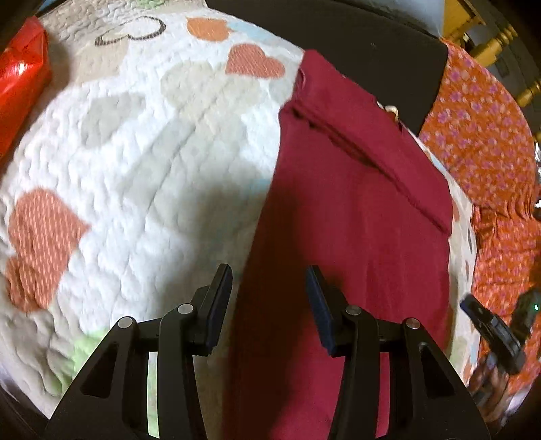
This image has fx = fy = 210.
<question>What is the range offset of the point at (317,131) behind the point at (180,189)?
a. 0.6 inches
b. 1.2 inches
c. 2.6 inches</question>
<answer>c</answer>
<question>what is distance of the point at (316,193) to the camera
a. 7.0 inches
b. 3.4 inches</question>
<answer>a</answer>
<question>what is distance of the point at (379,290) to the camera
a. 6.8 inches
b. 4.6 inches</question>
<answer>a</answer>
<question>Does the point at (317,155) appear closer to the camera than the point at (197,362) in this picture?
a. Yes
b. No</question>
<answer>b</answer>
